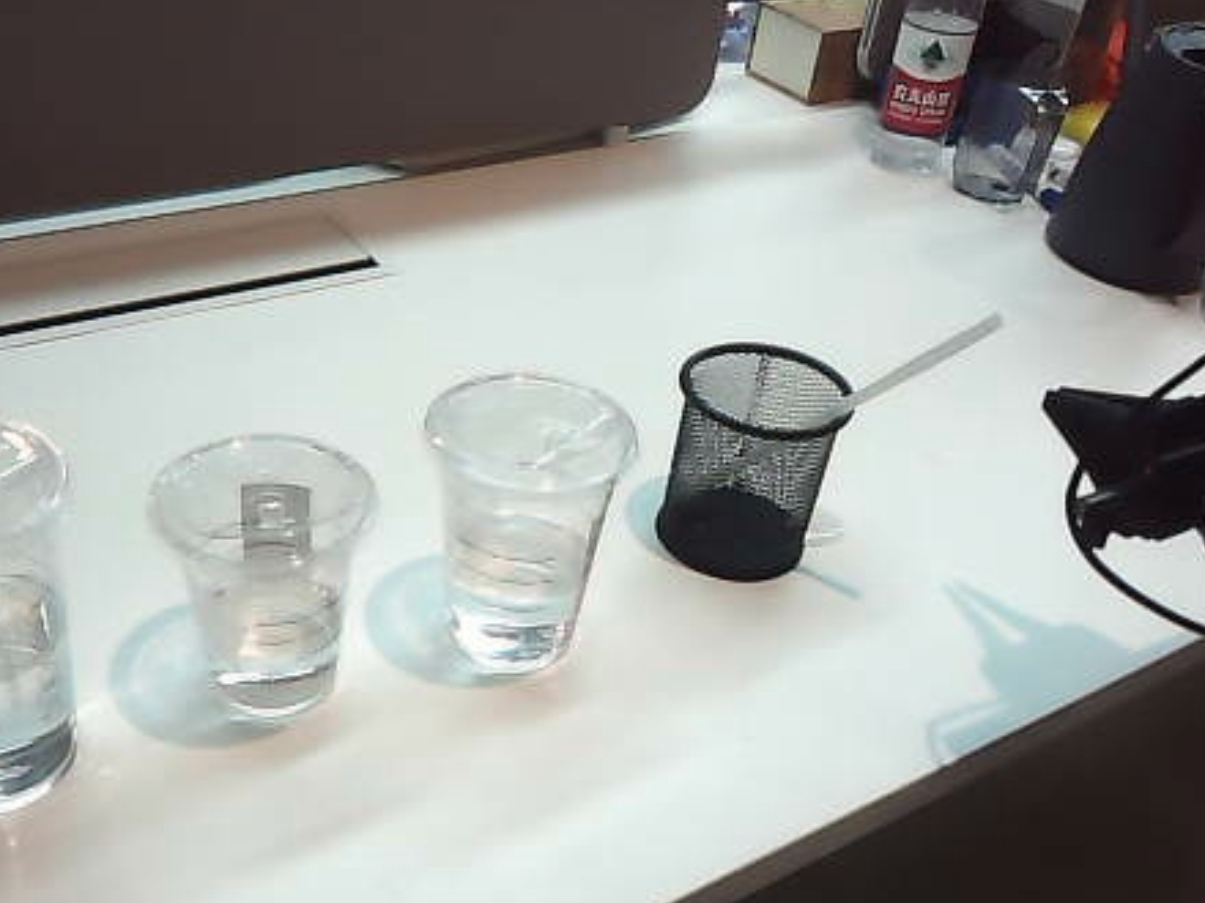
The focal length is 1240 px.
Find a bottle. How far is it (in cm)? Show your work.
Position in the image: (943, 12)
Edge pixels: (903, 26), (971, 45)
Span in pixels = √((971 - 903)² + (45 - 26)²) = 71 px
True span ≈ 6.1 cm
Depth = focal length · true span / span in pixels = 1240 · 6.1 / 71 = 106.5 cm
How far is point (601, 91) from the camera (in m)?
1.12
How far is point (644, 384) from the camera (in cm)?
83.7
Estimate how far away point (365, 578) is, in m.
0.66
